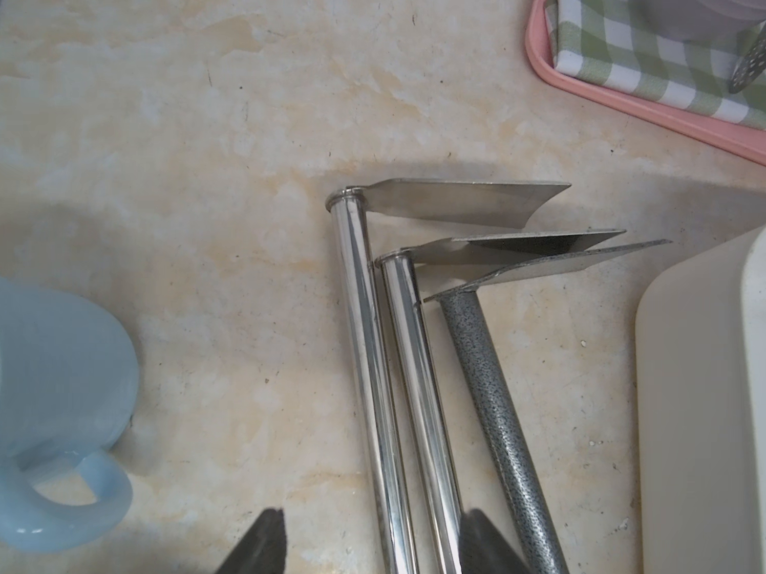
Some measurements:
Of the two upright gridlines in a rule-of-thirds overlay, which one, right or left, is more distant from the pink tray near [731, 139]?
Left.
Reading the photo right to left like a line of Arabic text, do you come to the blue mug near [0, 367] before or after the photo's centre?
After.
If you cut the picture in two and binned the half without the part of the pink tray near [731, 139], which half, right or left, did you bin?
Left.
